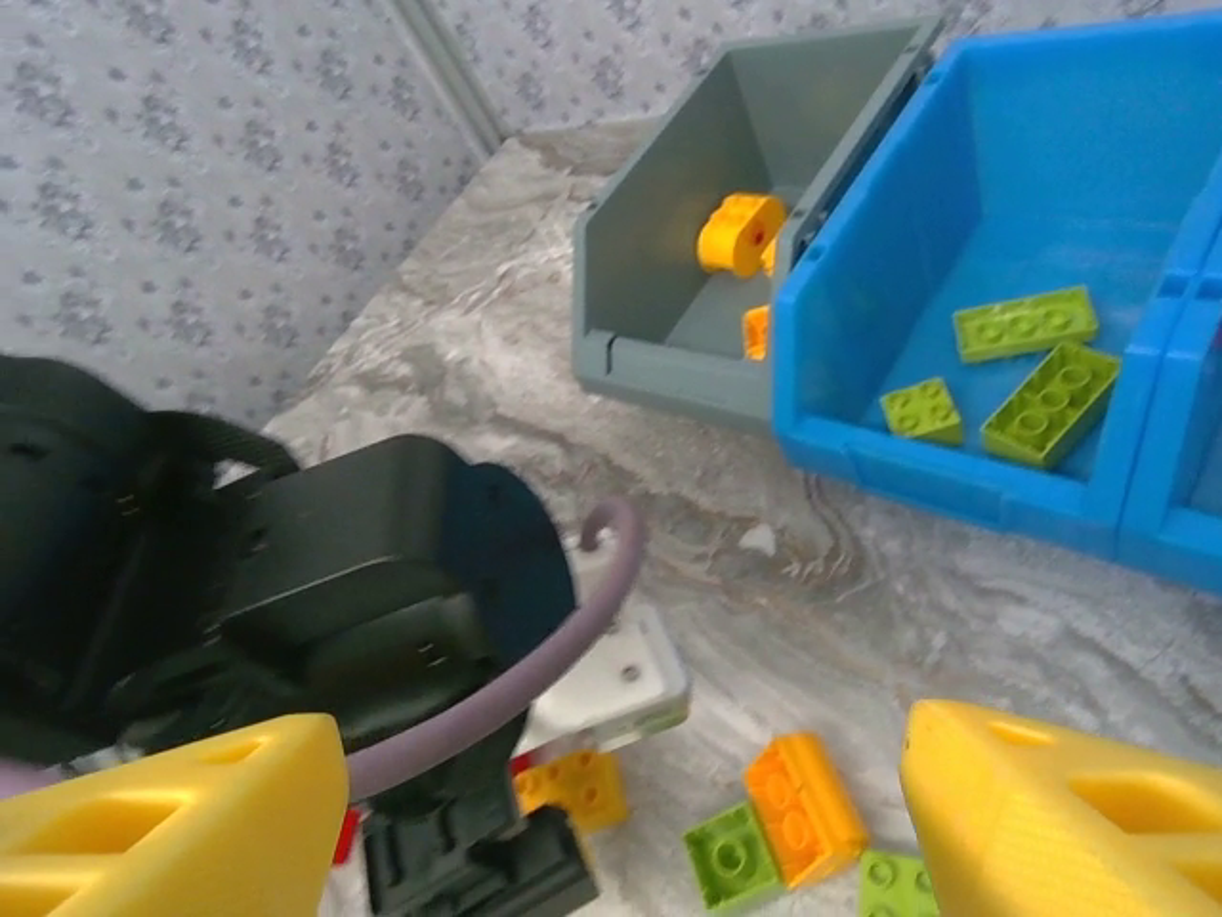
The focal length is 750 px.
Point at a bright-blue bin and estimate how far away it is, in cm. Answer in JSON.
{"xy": [1051, 157], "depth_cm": 40.9}
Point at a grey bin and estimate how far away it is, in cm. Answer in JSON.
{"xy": [787, 115], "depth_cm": 51.5}
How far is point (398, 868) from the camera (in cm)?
24.9
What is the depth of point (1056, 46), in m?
0.366
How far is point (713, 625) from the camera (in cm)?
38.4
